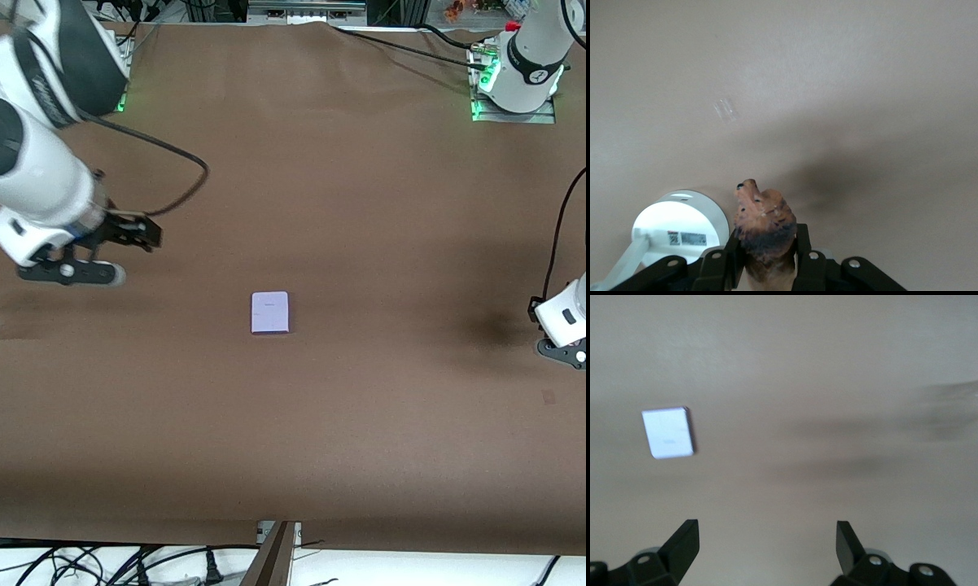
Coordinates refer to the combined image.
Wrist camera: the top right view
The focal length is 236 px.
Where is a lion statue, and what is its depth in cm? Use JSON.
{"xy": [764, 226], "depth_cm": 13.2}
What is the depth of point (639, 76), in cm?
29.0
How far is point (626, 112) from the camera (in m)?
0.302
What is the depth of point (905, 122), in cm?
27.8
